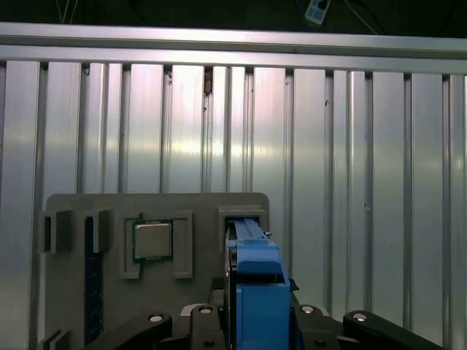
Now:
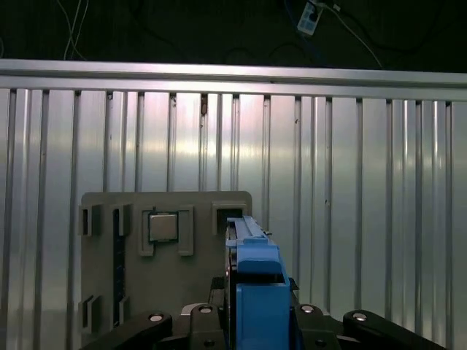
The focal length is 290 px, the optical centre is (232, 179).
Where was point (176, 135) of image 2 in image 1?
[172, 121]
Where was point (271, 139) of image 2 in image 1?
[295, 126]
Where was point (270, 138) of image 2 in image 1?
[293, 125]
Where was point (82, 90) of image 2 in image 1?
[50, 62]
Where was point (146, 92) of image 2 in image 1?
[133, 64]
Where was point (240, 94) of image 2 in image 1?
[255, 67]
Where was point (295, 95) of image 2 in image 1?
[326, 69]
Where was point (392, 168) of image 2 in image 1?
[450, 165]
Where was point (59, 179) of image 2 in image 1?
[19, 178]
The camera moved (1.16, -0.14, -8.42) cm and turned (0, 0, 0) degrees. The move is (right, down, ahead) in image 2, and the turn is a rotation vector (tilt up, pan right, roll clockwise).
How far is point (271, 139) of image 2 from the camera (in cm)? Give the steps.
Same point in image 1: (295, 126)
Lens distortion: small
With the camera's turn undone = (295, 126) rotated by (0, 0, 0) degrees = (295, 126)
Parallax in x = 295 - 271 = 24 px
Pixels from centre = 295 - 232 = 63 px
Depth = (focal length * move right - pixels from centre * move ahead) / parallax = (290 * 1.16 - 63 * (-8.42)) / 24 = (336.4 - (-530.46)) / 24 = 866.86 / 24 = 36.1 cm
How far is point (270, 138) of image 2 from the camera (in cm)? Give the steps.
Same point in image 1: (293, 125)
Lens distortion: small
With the camera's turn undone = (293, 125) rotated by (0, 0, 0) degrees = (293, 125)
Parallax in x = 293 - 270 = 23 px
Pixels from centre = 293 - 232 = 61 px
Depth = (focal length * move right - pixels from centre * move ahead) / parallax = (290 * 1.16 - 61 * (-8.42)) / 23 = (336.4 - (-513.62)) / 23 = 850.02 / 23 = 37.0 cm
